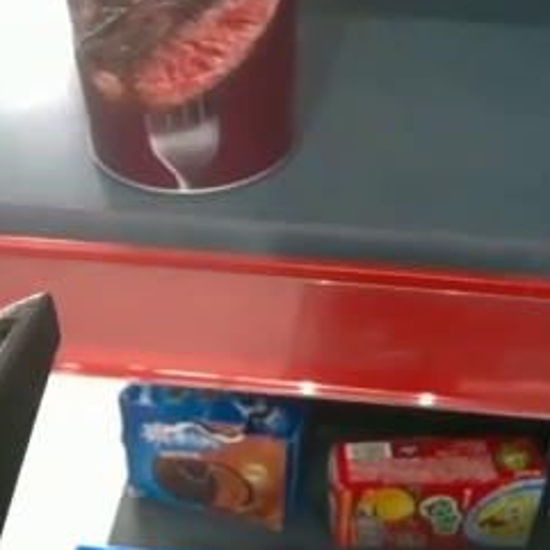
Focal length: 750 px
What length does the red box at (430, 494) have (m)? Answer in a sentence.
At full length, the red box at (430, 494) measures close to 0.157 m.
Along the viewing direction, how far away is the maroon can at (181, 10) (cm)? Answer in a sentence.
Seen from the camera, the maroon can at (181, 10) lies at a depth of 19.1 cm.
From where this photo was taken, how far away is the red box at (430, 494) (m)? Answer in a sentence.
The camera is separated from the red box at (430, 494) by 0.562 m.
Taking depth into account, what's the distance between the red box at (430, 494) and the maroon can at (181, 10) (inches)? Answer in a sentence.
The segment joining the red box at (430, 494) and the maroon can at (181, 10) has a length of 17.2 in.
